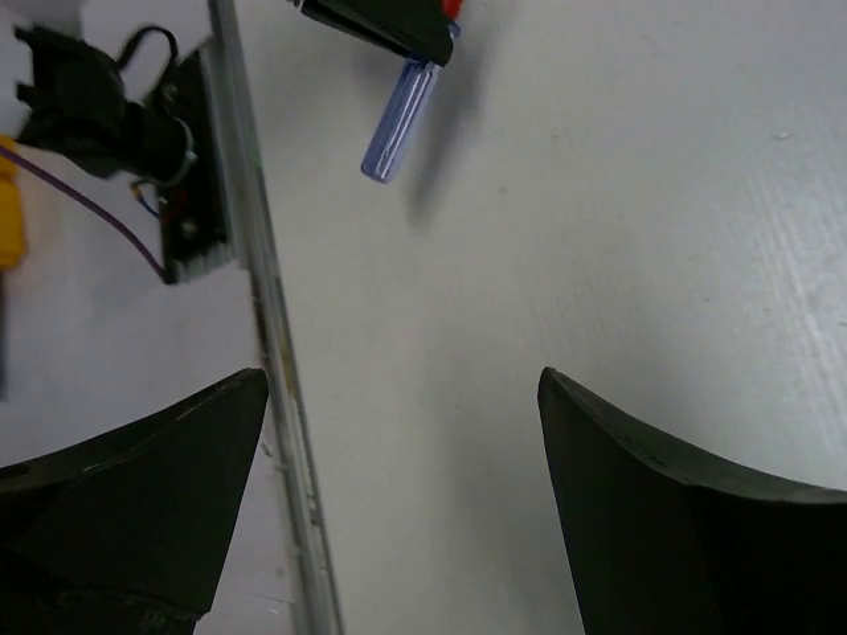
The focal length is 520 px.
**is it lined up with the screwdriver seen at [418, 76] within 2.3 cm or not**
yes

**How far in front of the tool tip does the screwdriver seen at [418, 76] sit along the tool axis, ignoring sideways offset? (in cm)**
About 21.0 cm.

